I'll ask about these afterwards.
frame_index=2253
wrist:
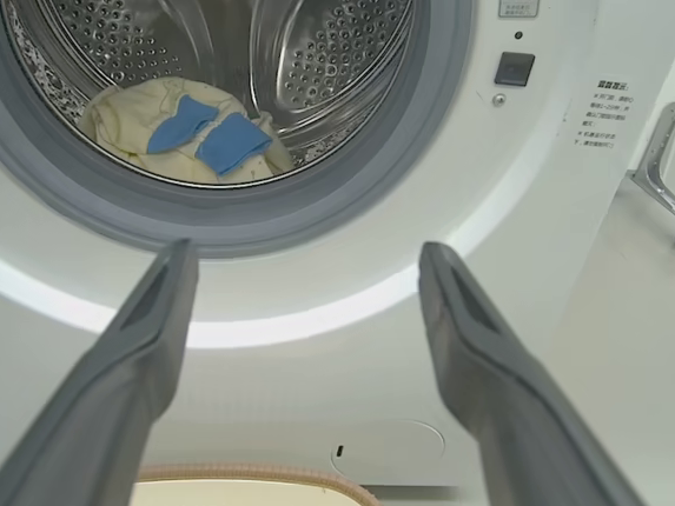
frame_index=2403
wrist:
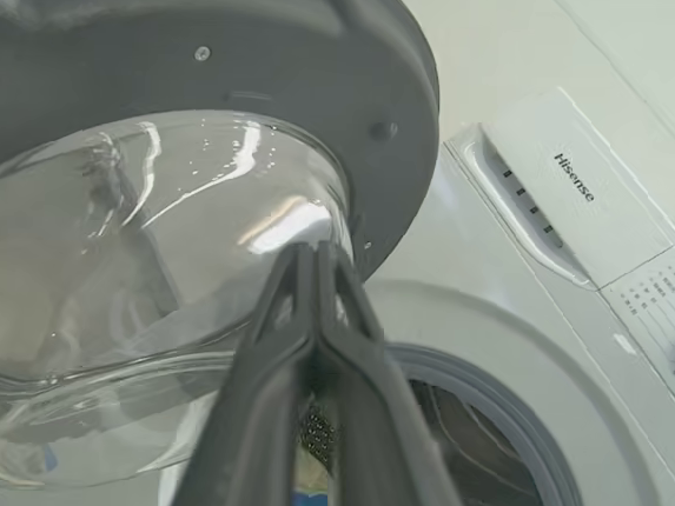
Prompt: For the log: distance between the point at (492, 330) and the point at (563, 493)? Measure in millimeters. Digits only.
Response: 148

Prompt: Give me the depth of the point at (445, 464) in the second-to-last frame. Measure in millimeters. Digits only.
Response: 602

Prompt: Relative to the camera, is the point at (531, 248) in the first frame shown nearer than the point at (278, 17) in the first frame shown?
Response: Yes.

